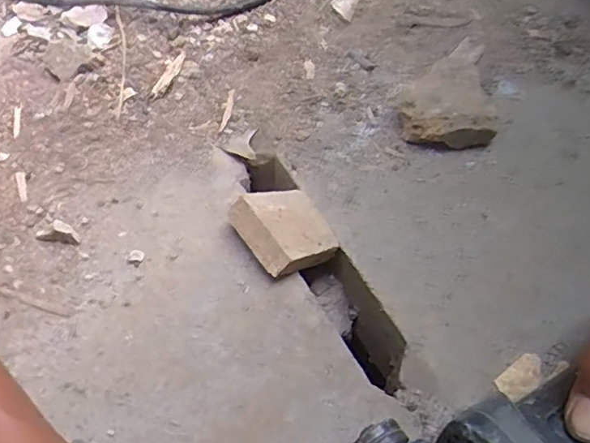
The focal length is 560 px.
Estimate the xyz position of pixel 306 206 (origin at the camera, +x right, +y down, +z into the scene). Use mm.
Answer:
(8, -10, 393)

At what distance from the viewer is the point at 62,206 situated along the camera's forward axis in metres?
0.39

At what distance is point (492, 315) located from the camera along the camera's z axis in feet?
1.18

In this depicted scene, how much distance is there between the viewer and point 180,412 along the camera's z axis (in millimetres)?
323

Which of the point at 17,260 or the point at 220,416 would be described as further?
the point at 17,260

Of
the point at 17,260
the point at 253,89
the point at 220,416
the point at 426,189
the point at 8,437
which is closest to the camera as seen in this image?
the point at 8,437

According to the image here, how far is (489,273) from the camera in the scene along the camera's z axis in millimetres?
373

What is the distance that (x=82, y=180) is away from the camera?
16.05 inches

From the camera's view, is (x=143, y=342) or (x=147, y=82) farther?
(x=147, y=82)

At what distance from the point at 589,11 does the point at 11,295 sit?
52.6cm

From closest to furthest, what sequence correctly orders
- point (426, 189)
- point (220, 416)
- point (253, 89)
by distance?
point (220, 416) → point (426, 189) → point (253, 89)

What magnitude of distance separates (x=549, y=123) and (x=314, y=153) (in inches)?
7.46

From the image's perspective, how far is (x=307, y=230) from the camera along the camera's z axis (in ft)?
1.23

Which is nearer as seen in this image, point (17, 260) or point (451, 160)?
point (17, 260)

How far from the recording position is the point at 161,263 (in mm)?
374

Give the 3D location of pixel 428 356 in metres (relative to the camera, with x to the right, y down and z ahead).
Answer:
(0.082, 0.083, 0.345)

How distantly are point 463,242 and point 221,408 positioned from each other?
0.635 ft

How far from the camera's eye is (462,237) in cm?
38.9

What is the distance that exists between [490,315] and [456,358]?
39 mm

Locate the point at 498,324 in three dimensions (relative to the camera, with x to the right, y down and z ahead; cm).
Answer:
(12.9, 6.5, 35.7)

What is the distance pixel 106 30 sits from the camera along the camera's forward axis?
0.47 metres

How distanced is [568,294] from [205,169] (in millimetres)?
262

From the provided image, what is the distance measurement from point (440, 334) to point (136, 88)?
291mm
